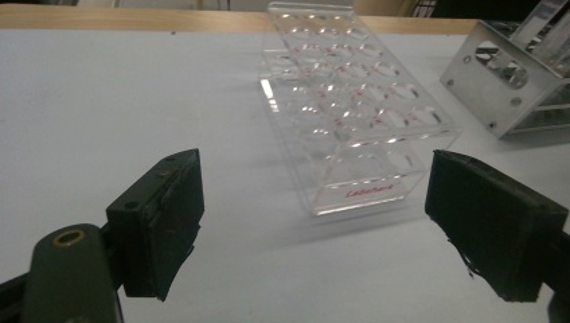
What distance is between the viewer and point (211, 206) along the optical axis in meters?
0.19

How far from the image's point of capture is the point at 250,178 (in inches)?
8.22

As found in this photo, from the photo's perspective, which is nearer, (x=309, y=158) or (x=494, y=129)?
(x=309, y=158)

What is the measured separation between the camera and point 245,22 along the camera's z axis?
1.335 ft

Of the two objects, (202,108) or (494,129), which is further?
(494,129)

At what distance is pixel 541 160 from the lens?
11.03 inches

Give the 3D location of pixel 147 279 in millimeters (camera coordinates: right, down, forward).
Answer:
(-32, 28, 68)

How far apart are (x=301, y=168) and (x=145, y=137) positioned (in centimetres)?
11.9

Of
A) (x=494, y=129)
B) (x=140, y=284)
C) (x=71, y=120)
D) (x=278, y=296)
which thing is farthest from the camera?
(x=494, y=129)

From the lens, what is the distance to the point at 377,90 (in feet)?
0.60

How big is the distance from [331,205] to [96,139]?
173 millimetres

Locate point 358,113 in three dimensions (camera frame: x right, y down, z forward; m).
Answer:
(0.042, -0.027, 0.164)

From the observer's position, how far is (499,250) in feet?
0.24

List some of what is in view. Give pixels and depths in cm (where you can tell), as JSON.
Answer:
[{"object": "clear rack", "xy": [350, 113]}, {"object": "metal rack", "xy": [511, 81], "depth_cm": 27.3}]

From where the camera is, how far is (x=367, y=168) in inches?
6.79

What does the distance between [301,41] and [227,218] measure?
133mm

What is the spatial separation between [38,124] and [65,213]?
8.3 cm

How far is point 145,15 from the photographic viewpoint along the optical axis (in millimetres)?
372
